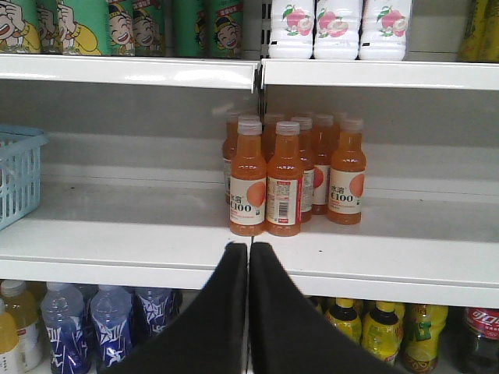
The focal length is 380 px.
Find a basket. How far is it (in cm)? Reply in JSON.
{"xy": [21, 143], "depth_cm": 67.1}
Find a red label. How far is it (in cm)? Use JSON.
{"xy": [482, 319], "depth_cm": 70.9}
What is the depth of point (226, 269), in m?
0.10
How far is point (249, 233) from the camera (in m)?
0.67
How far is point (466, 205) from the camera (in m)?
0.83
